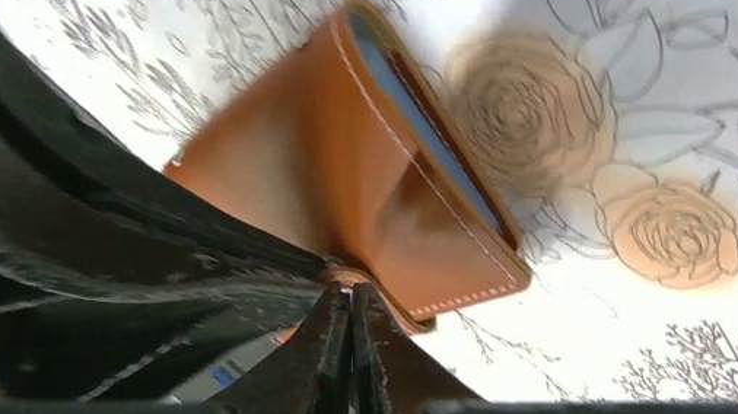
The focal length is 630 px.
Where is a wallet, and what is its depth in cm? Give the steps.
Location: (328, 159)
Edges: (260, 77), (458, 308)
Size in the image = sqrt((458 - 260)^2 + (308 - 77)^2) = 304 px
Real size ≈ 7.8 cm
Distance from the camera = focal length * real size / size in the image = 630 * 7.8 / 304 = 16.2 cm
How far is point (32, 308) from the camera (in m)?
0.12
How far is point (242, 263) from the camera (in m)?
0.14
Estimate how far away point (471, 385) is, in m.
0.20
